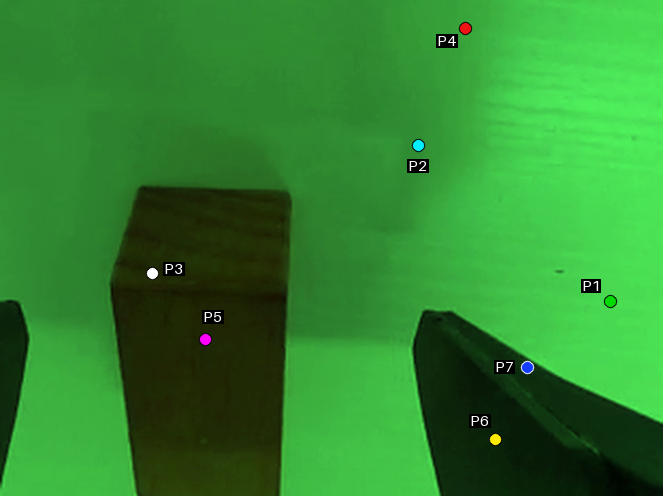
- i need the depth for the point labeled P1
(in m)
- approximately 0.178 m
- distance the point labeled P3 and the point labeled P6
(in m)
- approximately 0.062 m
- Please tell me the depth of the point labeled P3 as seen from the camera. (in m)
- approximately 0.138 m
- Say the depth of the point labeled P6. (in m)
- approximately 0.108 m
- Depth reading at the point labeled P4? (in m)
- approximately 0.141 m
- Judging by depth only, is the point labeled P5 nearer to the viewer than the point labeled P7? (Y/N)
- N
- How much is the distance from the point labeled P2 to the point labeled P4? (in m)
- approximately 0.023 m
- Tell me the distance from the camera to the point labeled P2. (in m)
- approximately 0.154 m
